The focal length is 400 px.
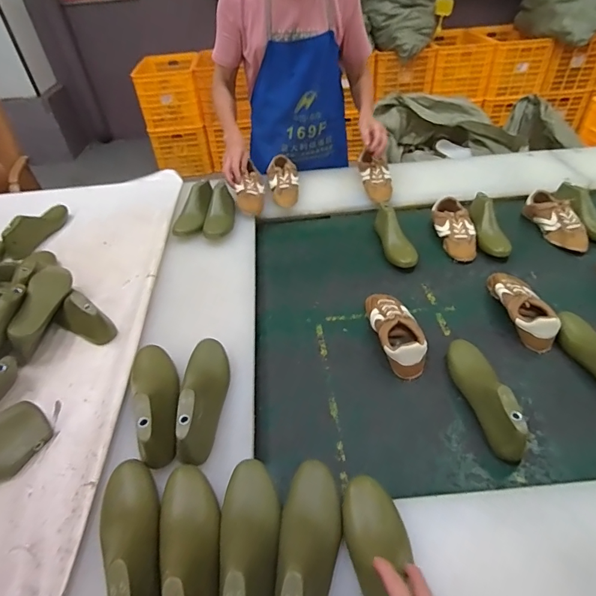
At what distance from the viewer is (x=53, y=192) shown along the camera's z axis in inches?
50.89

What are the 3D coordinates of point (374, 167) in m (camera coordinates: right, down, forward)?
(0.236, -0.403, 1.248)

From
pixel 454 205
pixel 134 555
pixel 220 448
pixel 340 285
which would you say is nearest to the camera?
pixel 134 555

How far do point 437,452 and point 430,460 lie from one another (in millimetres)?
19

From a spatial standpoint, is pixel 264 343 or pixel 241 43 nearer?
pixel 264 343

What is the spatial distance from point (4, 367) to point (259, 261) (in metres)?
0.588

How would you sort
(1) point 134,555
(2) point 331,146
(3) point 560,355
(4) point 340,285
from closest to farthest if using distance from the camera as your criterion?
1. (1) point 134,555
2. (3) point 560,355
3. (4) point 340,285
4. (2) point 331,146

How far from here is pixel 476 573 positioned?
1.745 feet

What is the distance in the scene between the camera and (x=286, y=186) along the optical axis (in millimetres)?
1249

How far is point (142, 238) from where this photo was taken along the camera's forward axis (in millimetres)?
1115

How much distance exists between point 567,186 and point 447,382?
764mm

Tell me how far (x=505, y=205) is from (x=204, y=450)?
42.58 inches

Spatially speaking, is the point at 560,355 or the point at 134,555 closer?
the point at 134,555

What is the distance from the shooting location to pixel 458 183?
1.292 meters

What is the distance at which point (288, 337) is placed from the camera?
2.880 feet

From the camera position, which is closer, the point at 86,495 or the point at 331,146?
the point at 86,495

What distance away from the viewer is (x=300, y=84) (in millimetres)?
1193

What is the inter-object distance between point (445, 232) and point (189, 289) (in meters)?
0.681

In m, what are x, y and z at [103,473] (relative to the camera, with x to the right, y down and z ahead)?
(-0.300, 0.272, 0.624)

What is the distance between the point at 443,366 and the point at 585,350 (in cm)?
26.0

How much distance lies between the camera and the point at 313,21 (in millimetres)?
1134

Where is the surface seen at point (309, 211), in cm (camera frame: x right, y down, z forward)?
(3.6, -26.6, 123.9)

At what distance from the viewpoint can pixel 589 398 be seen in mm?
736
